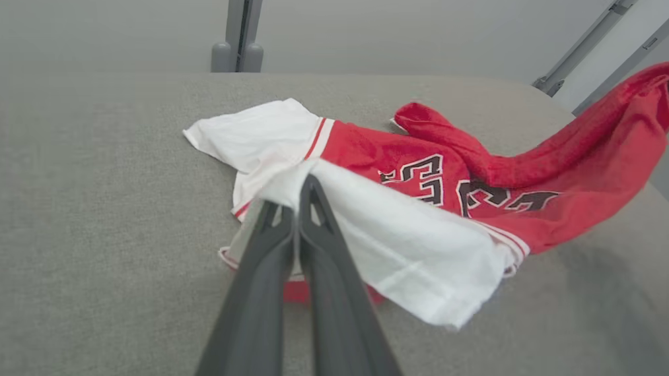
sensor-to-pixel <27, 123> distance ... 252 millimeters
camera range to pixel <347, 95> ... 422 millimeters
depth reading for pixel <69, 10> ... 471 millimeters
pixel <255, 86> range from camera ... 383 millimeters
